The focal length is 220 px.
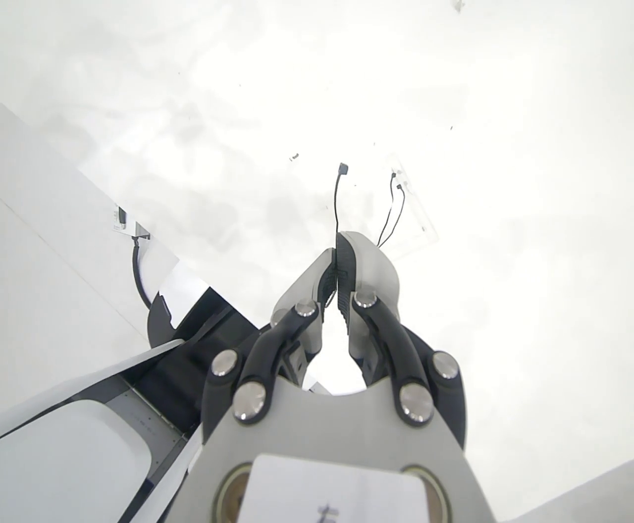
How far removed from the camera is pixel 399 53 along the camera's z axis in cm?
22.0

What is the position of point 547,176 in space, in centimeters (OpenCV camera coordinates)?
(20.8, -6.7, 21.7)

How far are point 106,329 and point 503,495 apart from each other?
1.783 m

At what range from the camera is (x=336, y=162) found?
0.249 metres

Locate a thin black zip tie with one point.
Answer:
[336,197]

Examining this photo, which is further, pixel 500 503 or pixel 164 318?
pixel 164 318

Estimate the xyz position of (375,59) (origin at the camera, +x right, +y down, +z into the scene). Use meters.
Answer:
(0.040, -0.189, 0.225)

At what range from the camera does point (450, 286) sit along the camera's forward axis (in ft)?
0.829

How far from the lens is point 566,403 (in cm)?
25.2

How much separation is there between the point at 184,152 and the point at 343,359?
0.337 metres

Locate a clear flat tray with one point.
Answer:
[420, 218]

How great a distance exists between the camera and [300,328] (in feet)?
0.248

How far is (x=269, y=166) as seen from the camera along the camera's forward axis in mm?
262

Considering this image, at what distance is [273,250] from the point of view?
11.10 inches

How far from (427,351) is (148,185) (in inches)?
14.67

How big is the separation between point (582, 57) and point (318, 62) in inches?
9.61

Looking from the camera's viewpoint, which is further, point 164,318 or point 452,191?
point 164,318

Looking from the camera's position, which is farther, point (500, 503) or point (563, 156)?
point (500, 503)

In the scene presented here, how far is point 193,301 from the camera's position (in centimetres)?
68.6
